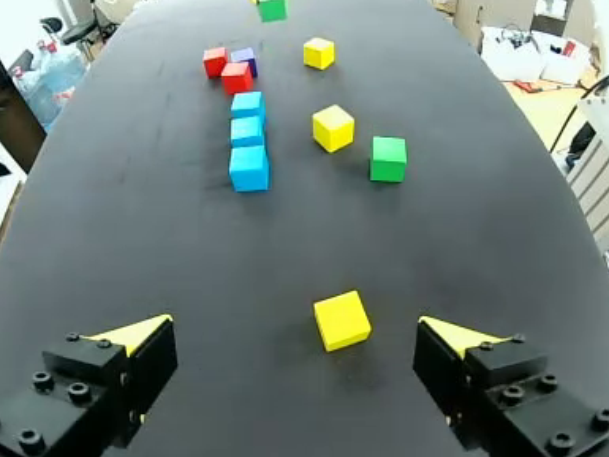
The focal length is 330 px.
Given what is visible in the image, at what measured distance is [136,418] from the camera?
0.074 meters

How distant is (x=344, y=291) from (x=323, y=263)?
29mm

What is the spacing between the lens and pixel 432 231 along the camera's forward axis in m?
0.273

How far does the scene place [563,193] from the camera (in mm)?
283

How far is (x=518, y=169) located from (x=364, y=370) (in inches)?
10.27

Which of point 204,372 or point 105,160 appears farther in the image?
point 105,160

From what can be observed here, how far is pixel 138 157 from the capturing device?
0.342m

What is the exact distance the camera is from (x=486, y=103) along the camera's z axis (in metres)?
0.359

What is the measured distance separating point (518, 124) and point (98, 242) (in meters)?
0.495

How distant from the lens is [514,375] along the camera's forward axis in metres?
0.064

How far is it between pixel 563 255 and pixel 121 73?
661 millimetres

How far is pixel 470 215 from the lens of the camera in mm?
278

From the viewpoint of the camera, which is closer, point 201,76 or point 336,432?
point 336,432

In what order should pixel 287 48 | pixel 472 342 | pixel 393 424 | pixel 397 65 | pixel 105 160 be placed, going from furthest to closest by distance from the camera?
pixel 287 48, pixel 397 65, pixel 105 160, pixel 393 424, pixel 472 342

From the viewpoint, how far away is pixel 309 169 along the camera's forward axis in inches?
12.45

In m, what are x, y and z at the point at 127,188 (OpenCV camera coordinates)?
(-0.189, -0.039, 0.318)

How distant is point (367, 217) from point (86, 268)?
26.9 centimetres

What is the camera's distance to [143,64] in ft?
1.516

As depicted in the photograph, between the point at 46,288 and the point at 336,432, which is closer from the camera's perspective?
the point at 336,432

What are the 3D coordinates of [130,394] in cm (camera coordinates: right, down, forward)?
(-4.6, 4.6, 7.2)

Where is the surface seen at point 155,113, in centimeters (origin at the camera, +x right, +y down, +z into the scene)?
(-19.3, -14.7, 38.3)

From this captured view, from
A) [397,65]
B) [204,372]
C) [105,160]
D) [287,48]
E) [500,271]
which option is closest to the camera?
[204,372]

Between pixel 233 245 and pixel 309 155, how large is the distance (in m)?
0.119
